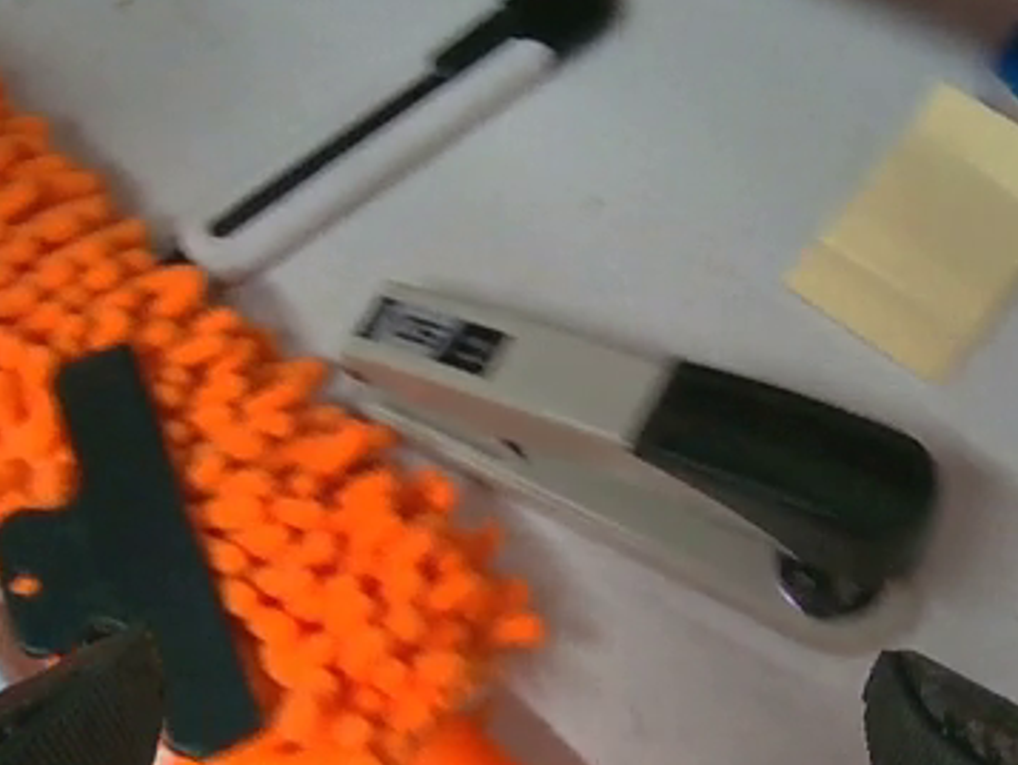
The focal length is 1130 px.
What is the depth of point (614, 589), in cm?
28.5
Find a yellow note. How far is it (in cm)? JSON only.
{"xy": [973, 195], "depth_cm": 30.8}
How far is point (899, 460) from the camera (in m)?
0.227
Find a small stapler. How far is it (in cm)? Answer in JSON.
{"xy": [777, 500], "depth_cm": 23.0}
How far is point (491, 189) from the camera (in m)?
0.330
